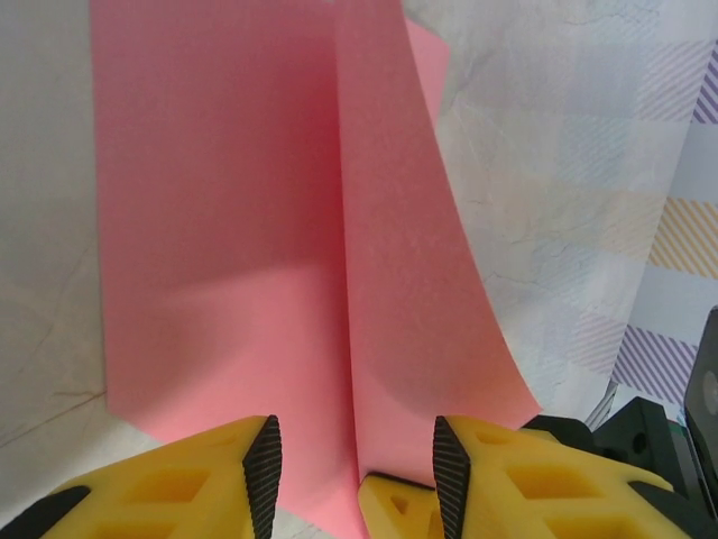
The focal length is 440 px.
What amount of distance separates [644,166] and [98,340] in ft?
1.374

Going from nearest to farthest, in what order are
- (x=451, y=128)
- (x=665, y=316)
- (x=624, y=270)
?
(x=451, y=128), (x=624, y=270), (x=665, y=316)

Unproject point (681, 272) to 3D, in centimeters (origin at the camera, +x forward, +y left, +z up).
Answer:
(55.3, -41.7, -0.2)

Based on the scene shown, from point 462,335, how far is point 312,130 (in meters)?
0.059

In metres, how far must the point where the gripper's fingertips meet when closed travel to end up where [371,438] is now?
0.039

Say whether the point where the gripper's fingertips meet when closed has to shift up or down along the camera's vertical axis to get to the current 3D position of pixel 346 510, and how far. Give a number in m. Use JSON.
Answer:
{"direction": "down", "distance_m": 0.054}

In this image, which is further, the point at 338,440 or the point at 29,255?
the point at 338,440

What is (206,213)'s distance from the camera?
93 mm

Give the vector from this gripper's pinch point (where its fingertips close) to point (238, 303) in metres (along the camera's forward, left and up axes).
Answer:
(0.013, 0.028, 0.027)

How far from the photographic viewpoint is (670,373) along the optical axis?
57.9cm

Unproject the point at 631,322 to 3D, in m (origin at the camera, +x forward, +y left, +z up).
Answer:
(0.601, -0.384, -0.071)

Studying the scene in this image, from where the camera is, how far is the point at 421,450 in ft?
0.406

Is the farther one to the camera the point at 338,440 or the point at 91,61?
the point at 338,440

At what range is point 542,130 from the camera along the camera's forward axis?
0.659 ft

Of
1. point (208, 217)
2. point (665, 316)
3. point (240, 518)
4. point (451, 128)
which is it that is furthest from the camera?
point (665, 316)

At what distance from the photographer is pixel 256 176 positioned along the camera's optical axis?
9.9cm

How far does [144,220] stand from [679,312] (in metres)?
0.667

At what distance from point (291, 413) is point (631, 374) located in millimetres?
639

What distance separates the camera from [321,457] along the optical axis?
0.147 metres

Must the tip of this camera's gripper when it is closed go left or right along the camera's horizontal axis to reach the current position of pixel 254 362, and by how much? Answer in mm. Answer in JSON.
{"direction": "left", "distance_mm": 26}

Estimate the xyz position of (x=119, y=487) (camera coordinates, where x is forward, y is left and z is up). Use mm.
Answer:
(63, 34, -31)

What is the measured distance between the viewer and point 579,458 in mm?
70

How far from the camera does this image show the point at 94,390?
86 millimetres

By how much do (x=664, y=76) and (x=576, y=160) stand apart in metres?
0.167

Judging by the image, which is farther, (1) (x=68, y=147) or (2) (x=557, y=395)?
(2) (x=557, y=395)

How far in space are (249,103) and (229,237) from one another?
0.095 ft

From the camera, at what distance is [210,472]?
6.8 cm
